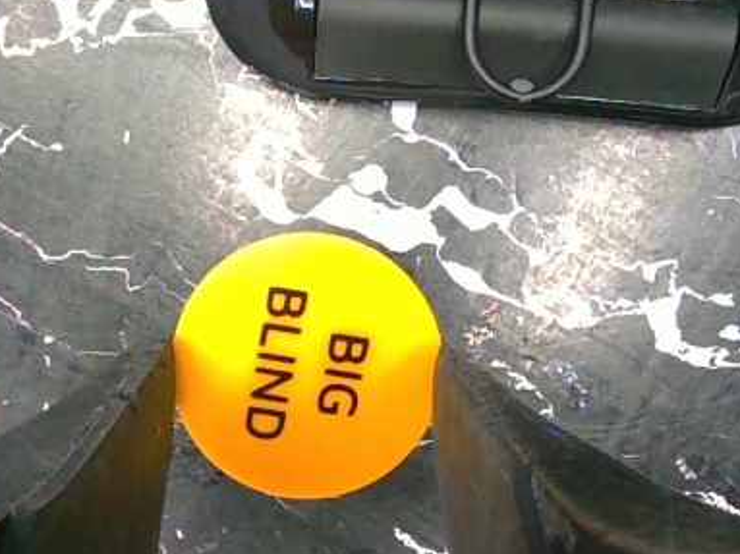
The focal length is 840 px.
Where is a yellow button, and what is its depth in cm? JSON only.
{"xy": [304, 329], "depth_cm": 14.7}
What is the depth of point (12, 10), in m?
0.202
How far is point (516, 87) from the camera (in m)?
0.171
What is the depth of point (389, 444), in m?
0.151
